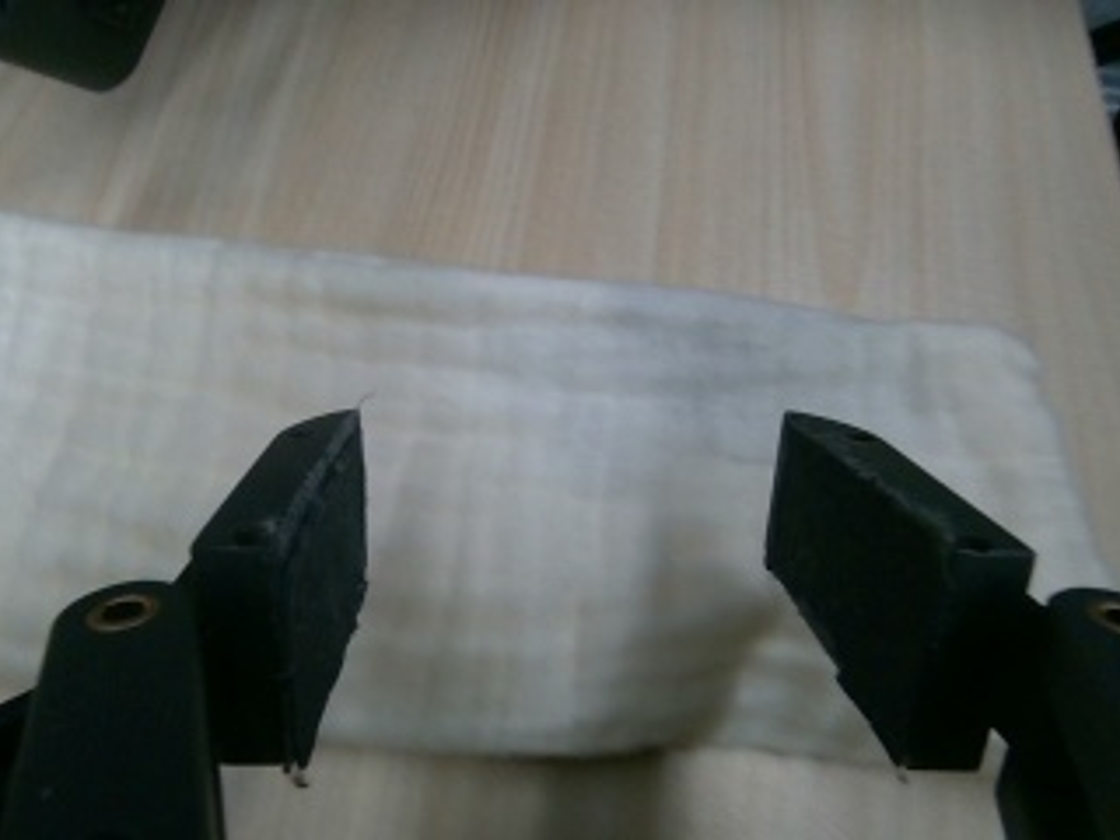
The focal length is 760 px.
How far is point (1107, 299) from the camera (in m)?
0.161
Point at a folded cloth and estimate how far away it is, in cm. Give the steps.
Pixel: (463, 509)
Edge pixels: (389, 744), (447, 272)
Size in pixels = √((447 - 389)² + (744 - 272)²) = 476 px
Real size ≈ 8.9 cm
Distance from the camera = focal length × real size / size in pixels = 760 × 8.9 / 476 = 14.2 cm
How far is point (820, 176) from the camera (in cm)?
17.2
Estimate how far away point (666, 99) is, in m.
0.180
